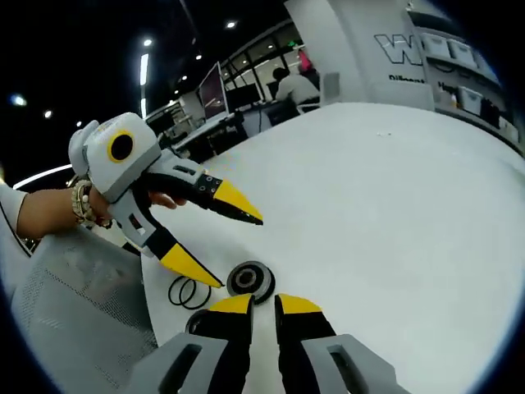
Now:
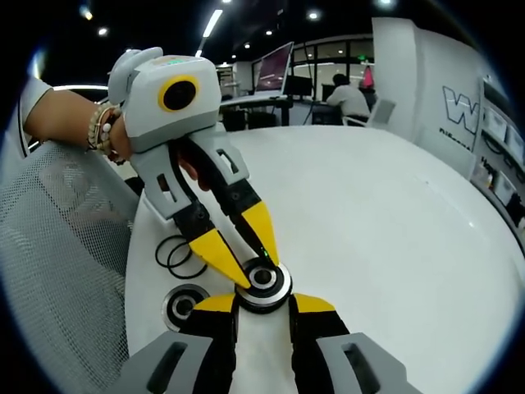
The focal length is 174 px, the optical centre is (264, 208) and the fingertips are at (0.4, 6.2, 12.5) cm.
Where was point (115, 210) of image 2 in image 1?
[124, 275]
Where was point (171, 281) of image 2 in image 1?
[187, 313]
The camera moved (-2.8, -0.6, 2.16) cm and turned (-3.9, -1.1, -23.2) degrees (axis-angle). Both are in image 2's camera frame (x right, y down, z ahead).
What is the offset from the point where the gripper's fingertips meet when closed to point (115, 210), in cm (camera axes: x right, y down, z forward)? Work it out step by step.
Match in image 1: (124, 275)
Lens distortion: too large to triangulate
Estimated depth ≈ 18.7 cm
Right of the camera ≈ -22.2 cm
Down from the camera ≈ 0.3 cm
Offset = (right, down, depth) − fingertips = (-22.2, 0.3, 18.7) − (0.4, 6.2, 12.5) = (-22.6, -5.9, 6.2) cm
Between the fingers? no
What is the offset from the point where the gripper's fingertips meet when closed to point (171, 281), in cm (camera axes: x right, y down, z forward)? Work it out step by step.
Match in image 1: (187, 313)
Lens distortion: too large to triangulate
Estimated depth ≈ 13.4 cm
Right of the camera ≈ -8.6 cm
Down from the camera ≈ 6.7 cm
Offset = (right, down, depth) − fingertips = (-8.6, 6.7, 13.4) − (0.4, 6.2, 12.5) = (-9.0, 0.5, 0.9) cm
Between the fingers? no
